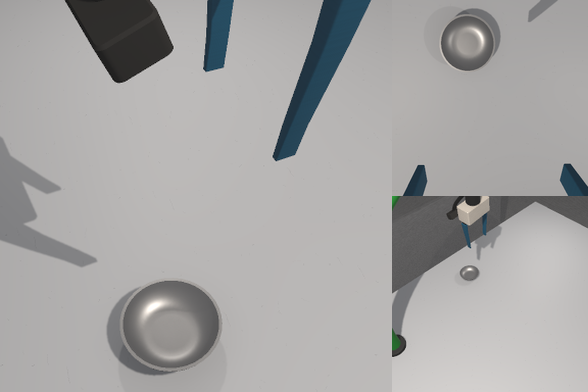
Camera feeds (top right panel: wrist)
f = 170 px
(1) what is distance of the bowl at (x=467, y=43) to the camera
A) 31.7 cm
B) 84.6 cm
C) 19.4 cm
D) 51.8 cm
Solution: A)
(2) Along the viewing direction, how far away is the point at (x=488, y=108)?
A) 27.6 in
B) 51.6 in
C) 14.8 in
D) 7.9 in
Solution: C)
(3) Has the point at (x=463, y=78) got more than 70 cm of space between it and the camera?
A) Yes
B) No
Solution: B)
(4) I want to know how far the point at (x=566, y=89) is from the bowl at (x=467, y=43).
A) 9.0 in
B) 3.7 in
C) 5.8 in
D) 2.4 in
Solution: A)
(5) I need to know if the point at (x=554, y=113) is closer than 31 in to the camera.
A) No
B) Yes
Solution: B)
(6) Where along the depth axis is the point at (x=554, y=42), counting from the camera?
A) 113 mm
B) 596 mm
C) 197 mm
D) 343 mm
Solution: D)
